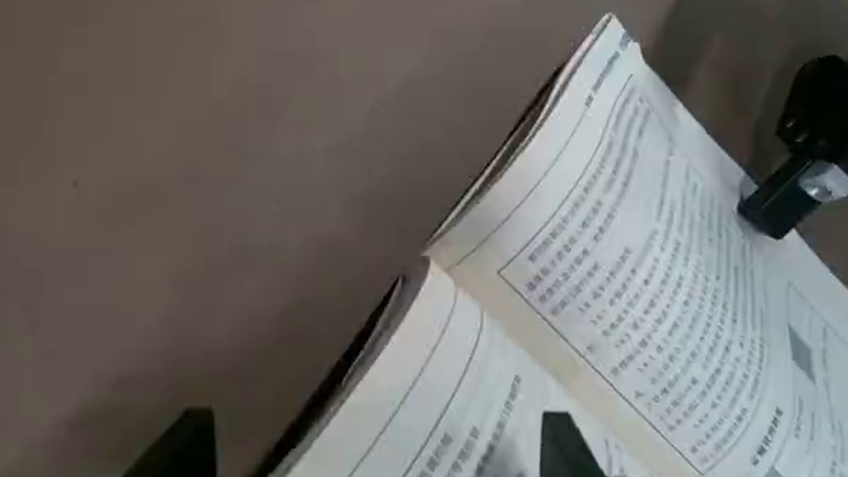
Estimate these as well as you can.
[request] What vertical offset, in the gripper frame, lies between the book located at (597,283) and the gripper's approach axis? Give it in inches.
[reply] Jog 1.2 inches up.
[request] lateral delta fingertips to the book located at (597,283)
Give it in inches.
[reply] Something like 2.9 inches to the right.
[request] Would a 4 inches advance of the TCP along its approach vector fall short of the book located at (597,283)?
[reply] No
